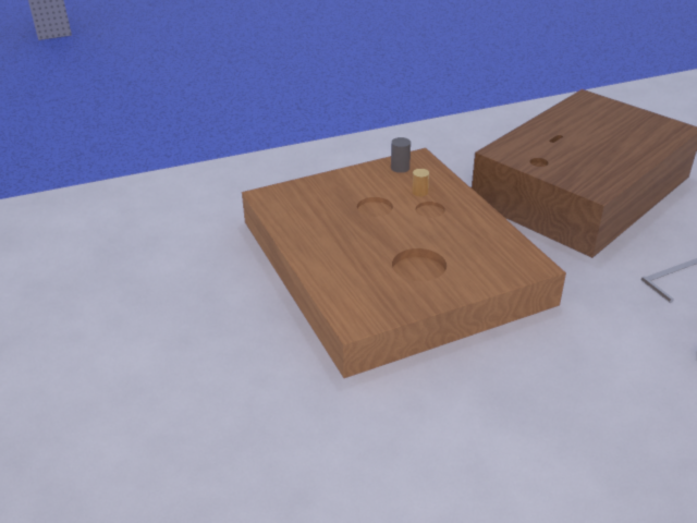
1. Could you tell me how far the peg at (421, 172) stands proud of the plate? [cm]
2 cm
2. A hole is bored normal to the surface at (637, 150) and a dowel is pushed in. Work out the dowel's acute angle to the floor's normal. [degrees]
0°
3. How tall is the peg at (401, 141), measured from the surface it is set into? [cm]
3 cm
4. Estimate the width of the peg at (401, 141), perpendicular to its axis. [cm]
2 cm
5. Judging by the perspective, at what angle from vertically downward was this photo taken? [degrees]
53°
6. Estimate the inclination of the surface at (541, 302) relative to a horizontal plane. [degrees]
90°
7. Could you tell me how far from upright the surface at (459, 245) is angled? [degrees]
90°
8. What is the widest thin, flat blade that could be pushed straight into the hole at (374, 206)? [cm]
3 cm
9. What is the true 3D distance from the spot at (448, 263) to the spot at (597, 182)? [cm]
16 cm
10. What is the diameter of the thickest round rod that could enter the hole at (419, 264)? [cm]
4 cm
